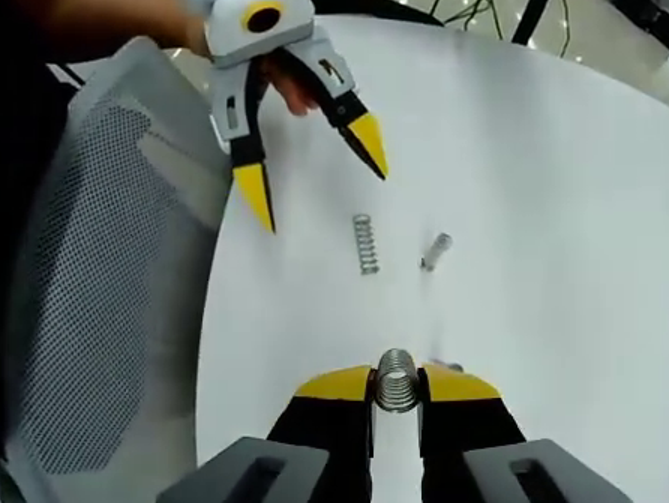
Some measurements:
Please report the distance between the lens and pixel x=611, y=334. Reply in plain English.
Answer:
It's about 23.5 cm away.
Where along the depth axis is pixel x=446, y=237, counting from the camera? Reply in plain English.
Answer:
22.1 cm, roughly.
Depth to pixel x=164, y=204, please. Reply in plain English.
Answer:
Maybe 27.2 cm.
